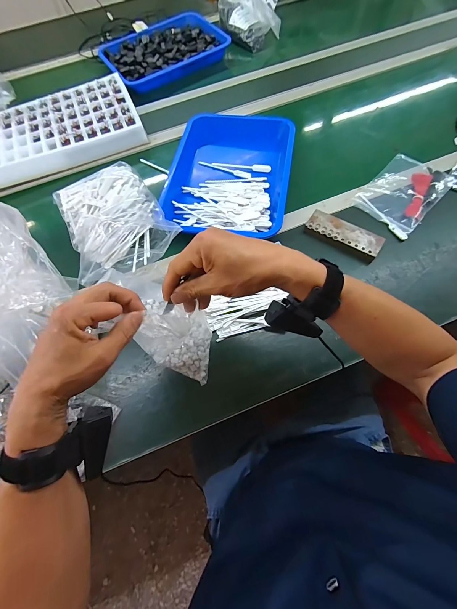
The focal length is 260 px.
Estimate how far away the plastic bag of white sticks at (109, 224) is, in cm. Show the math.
Edges: (78, 275), (180, 228)
True size ≈ 23.9 cm
Size in pixels = √((180 - 78)² + (275 - 228)²) = 112 px
Distance from the camera = focal length · true size / size in pixels = 260 · 23.9 / 112 = 55.5 cm
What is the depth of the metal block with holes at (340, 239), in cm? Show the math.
Edges: (309, 217), (379, 252)
True size ≈ 16.0 cm
Size in pixels = √((379 - 309)² + (252 - 217)²) = 78 px
Distance from the camera = focal length · true size / size in pixels = 260 · 16.0 / 78 = 53.3 cm
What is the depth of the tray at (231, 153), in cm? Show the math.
Edges: (163, 187), (288, 187)
True size ≈ 29.8 cm
Size in pixels = 288 - 163 = 125 px
Distance from the camera = focal length · true size / size in pixels = 260 · 29.8 / 125 = 62.0 cm
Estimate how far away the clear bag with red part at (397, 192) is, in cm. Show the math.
Edges: (427, 164), (378, 221)
True size ≈ 16.5 cm
Size in pixels = √((427 - 378)² + (221 - 164)²) = 75 px
Distance from the camera = focal length · true size / size in pixels = 260 · 16.5 / 75 = 57.2 cm
